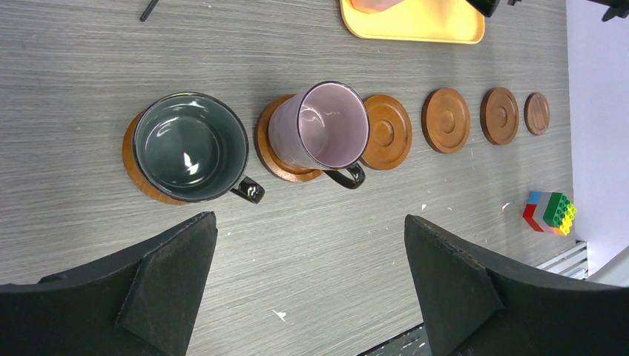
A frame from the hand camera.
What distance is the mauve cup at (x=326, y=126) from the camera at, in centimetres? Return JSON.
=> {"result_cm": 40.0}
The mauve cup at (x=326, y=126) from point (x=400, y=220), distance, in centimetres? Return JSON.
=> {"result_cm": 20.0}
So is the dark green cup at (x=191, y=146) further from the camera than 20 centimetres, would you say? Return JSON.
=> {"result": true}
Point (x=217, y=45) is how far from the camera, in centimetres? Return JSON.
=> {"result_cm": 35.9}
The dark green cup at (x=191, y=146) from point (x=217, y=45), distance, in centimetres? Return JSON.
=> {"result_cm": 12.1}
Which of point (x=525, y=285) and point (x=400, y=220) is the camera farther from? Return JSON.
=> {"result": "point (x=400, y=220)"}
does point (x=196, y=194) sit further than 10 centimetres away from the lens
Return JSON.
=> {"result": true}
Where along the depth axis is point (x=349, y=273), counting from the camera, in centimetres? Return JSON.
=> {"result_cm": 45.4}
